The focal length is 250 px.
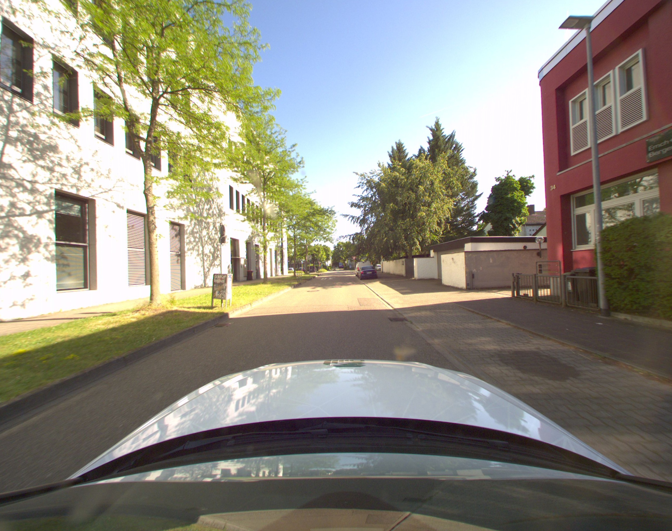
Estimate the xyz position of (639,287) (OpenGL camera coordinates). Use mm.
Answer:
(6176, -476, -5198)

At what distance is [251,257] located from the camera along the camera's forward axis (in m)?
29.0

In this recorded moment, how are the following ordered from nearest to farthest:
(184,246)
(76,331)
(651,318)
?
1. (651,318)
2. (76,331)
3. (184,246)

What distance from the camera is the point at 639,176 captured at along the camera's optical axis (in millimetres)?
6829

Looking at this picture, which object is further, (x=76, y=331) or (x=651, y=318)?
(x=76, y=331)

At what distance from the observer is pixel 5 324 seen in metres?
6.92

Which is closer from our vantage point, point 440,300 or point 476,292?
point 440,300

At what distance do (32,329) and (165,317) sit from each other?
9.35 feet

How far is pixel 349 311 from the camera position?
848cm

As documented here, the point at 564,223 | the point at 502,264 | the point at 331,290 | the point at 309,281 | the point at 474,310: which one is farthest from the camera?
the point at 309,281

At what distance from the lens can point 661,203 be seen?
620 cm

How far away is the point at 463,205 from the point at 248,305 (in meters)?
25.0

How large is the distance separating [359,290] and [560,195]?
1010cm

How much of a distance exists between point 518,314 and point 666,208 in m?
4.19

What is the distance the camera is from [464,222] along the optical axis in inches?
1037

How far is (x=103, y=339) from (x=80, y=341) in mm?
367

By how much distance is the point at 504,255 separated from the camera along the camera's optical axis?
41.9 feet

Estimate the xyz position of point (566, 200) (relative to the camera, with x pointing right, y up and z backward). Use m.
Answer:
(7.94, 2.19, -8.84)

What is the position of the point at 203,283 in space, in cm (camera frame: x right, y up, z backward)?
(-1027, -144, -1883)

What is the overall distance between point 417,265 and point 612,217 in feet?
41.2

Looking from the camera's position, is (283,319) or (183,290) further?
(183,290)

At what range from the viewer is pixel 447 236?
26669 mm

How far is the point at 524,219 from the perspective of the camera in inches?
1000
